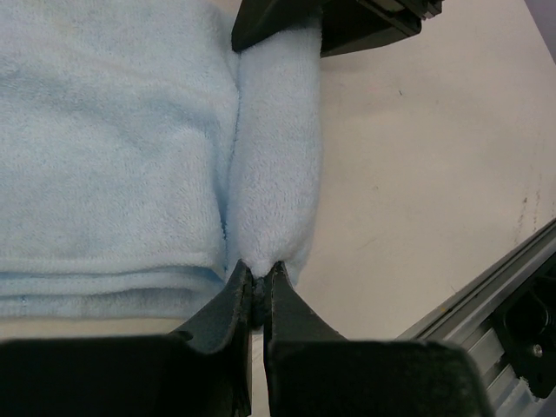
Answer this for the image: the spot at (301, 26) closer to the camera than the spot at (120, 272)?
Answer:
No
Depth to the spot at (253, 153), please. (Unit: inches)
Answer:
6.3 inches
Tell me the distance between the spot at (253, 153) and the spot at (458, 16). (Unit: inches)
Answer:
13.1 inches
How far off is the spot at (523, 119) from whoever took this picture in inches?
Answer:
14.3 inches
